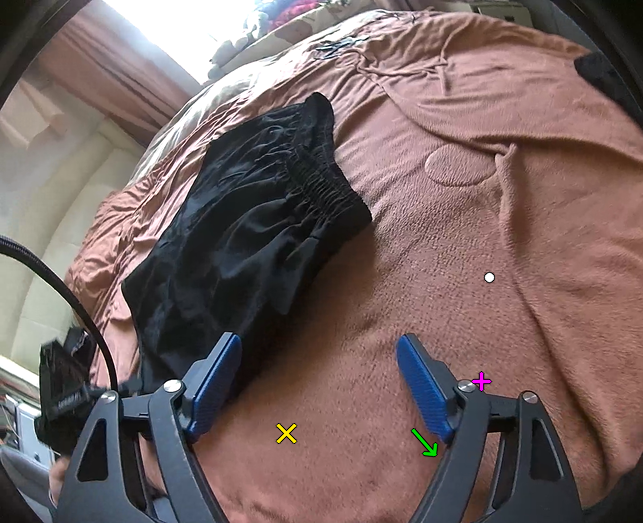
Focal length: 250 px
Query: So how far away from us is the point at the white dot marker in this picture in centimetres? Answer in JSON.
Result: {"answer_cm": 13.4}
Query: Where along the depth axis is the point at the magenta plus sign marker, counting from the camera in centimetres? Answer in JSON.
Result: {"answer_cm": 11.2}
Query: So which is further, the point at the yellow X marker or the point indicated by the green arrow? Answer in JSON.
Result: {"answer": "point at the yellow X marker"}
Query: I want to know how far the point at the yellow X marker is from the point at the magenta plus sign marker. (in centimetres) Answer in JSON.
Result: {"answer_cm": 12.8}
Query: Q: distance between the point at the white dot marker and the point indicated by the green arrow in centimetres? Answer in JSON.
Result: {"answer_cm": 10.7}
